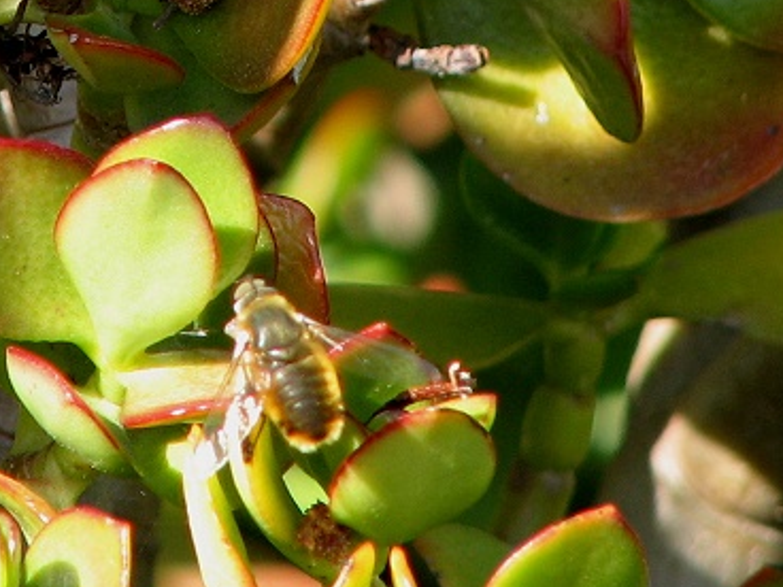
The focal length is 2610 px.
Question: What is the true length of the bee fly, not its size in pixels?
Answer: 1.3 cm

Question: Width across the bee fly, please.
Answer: 0.8 cm

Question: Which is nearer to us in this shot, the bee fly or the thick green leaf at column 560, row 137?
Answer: the bee fly

